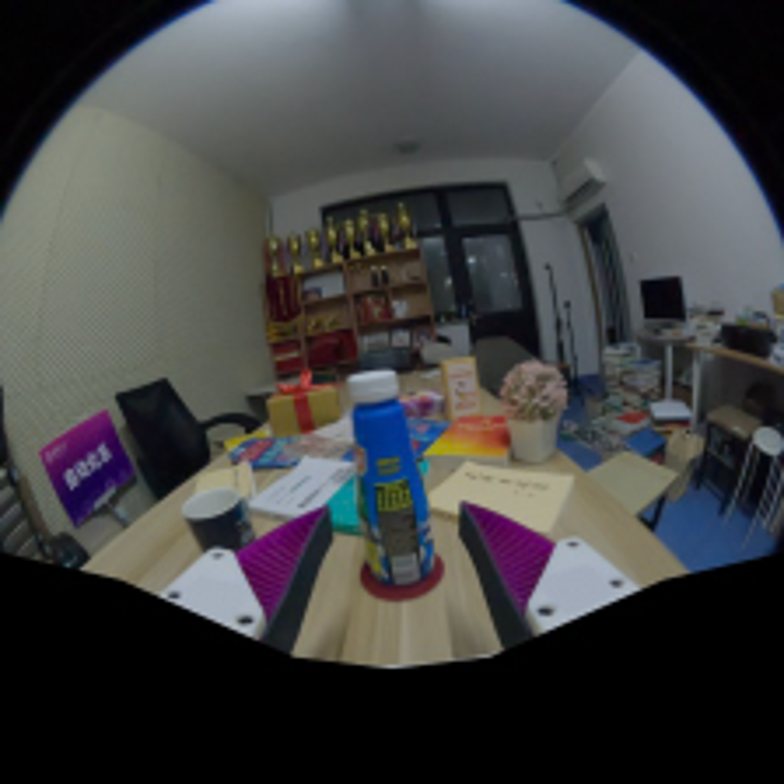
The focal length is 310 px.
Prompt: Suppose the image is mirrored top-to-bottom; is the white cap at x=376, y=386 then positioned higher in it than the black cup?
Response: No.

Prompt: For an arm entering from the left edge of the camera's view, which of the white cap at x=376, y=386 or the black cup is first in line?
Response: The black cup.

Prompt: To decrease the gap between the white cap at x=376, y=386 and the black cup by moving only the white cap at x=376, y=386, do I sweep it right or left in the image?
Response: Left.

